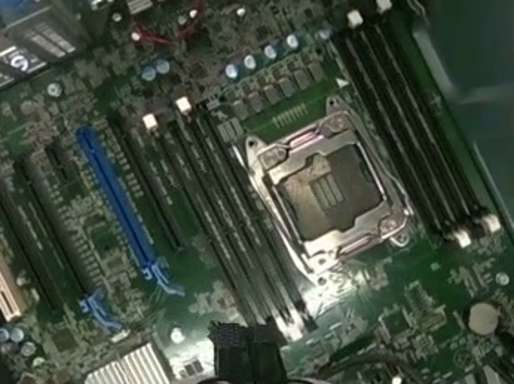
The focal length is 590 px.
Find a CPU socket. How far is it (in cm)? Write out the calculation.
Position in the image: (330, 193)
Edges: (300, 131), (359, 250)
Apparent size = sqrt((359 - 300)^2 + (250 - 131)^2) = 133 px
Actual size: about 8.2 cm
Distance = focal length * actual size / apparent size = 590 * 8.2 / 133 = 36.4 cm
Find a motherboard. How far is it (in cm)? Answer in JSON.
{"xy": [248, 157], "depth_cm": 35.7}
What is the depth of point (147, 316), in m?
0.352
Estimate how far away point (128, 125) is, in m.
0.354
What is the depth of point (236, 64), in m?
0.358
